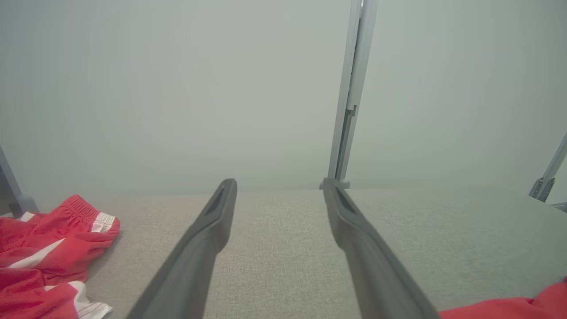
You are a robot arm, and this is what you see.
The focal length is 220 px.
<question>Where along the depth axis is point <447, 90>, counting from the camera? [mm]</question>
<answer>682 mm</answer>
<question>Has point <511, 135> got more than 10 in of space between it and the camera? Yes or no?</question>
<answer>Yes</answer>
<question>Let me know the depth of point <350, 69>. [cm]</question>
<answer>62.4 cm</answer>
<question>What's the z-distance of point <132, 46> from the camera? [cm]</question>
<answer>50.7 cm</answer>
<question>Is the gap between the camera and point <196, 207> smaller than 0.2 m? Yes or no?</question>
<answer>No</answer>
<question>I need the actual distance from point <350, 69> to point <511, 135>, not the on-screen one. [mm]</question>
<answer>702 mm</answer>
